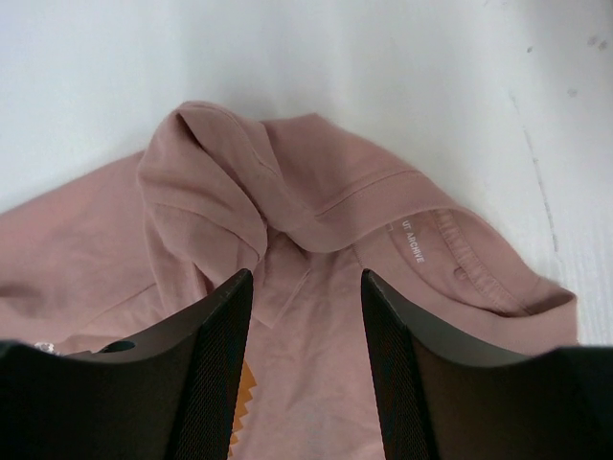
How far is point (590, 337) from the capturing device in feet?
0.66

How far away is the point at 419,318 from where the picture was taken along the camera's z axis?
96 millimetres

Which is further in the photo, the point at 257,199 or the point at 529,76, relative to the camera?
the point at 529,76

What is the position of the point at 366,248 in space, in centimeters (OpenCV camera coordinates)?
(3.2, 0.9, 21.3)

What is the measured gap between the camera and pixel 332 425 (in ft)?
0.72

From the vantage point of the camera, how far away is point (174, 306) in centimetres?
17.0

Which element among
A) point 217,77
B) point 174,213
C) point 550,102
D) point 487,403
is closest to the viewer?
point 487,403

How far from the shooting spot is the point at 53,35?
9.72 inches

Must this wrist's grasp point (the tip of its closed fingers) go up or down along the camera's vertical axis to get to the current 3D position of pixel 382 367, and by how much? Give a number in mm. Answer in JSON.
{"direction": "down", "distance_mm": 21}

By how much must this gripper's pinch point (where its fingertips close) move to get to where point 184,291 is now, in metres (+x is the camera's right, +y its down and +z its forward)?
(-0.056, 0.010, 0.019)

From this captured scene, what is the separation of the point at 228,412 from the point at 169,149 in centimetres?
10.1

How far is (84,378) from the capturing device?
0.147 feet

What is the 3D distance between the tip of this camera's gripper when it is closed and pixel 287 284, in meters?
0.07

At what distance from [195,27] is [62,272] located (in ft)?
0.57

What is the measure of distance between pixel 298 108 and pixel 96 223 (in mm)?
147

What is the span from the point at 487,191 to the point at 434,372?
0.558 ft

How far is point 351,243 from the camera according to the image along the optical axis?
214 millimetres

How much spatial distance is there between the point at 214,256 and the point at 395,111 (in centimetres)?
13.1

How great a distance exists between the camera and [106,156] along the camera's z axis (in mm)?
243

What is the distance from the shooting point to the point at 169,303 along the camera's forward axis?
0.17m

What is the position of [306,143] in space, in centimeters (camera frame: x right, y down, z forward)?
(-0.2, -4.9, 20.8)

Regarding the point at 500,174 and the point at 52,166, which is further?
the point at 52,166

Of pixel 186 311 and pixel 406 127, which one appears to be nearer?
pixel 186 311

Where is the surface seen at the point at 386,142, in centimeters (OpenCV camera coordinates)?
(4.3, -5.2, 21.5)

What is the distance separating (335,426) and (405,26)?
0.23 m

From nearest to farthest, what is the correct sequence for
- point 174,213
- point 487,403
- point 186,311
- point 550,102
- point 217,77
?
point 487,403, point 186,311, point 174,213, point 550,102, point 217,77

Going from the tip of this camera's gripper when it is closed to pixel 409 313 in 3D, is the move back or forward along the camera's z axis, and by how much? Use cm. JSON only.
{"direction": "back", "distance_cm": 5.1}
